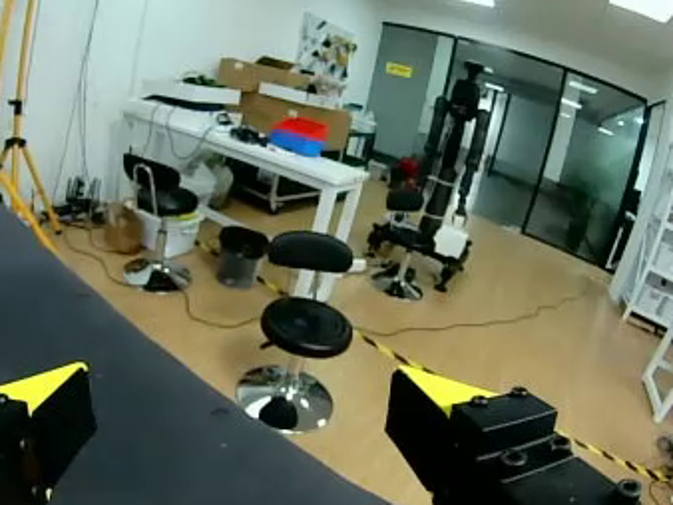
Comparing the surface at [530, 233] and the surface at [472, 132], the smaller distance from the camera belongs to the surface at [472, 132].
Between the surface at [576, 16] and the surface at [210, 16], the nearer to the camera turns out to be the surface at [210, 16].
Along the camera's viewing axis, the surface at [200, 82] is 2.2 m out.
